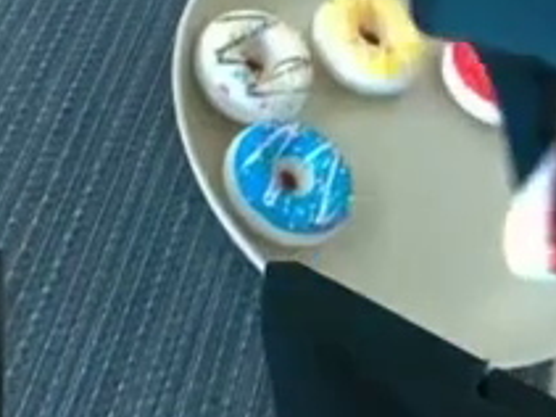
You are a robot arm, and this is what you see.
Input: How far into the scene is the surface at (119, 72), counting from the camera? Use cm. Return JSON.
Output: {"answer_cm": 34.6}
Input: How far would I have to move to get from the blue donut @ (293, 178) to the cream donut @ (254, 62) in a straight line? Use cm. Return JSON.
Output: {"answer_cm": 5.1}
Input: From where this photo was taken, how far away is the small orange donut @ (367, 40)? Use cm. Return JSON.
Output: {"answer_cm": 38.8}
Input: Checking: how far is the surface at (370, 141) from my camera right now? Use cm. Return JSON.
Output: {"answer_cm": 37.5}
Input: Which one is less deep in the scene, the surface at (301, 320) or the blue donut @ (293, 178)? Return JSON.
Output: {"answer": "surface at (301, 320)"}
